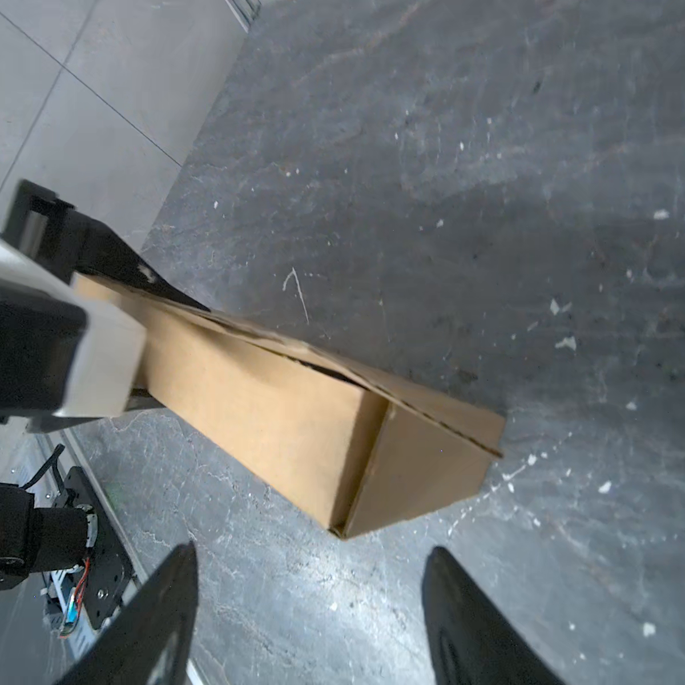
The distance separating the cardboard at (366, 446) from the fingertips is 4.0 cm.
